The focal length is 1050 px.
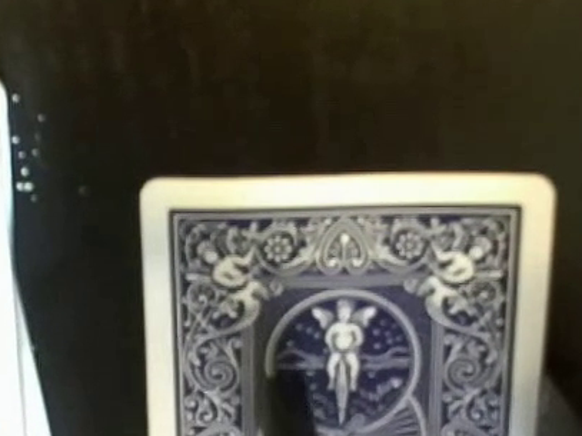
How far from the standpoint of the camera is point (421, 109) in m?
0.16

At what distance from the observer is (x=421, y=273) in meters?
0.17

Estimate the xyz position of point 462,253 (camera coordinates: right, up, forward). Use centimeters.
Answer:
(2.7, -0.6, 16.7)

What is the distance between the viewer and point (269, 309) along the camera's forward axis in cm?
16.7

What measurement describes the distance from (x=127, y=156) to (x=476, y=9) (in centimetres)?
5.7

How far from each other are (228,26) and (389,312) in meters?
0.05

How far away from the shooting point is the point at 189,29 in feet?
0.52

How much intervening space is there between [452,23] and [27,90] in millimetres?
65

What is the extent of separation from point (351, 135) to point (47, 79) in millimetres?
47

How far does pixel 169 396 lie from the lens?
0.553 feet

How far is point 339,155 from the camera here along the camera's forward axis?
16.4 cm

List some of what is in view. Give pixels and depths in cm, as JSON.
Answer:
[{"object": "single face-down blue playing card", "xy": [352, 259], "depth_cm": 16.6}]

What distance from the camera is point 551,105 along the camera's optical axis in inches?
6.48

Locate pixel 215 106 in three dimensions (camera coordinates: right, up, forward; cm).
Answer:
(-1.2, 1.7, 16.2)

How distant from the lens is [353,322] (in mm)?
168
